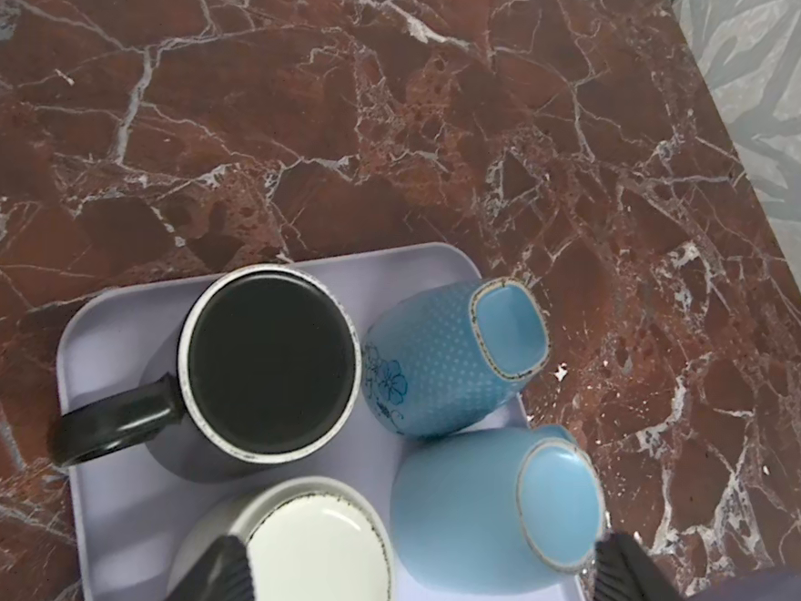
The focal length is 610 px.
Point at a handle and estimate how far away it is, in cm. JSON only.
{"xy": [121, 420], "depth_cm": 23.6}
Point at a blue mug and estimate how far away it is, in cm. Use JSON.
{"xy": [455, 348], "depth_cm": 31.7}
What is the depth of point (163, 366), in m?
0.318
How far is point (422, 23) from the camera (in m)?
0.540
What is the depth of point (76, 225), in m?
0.333
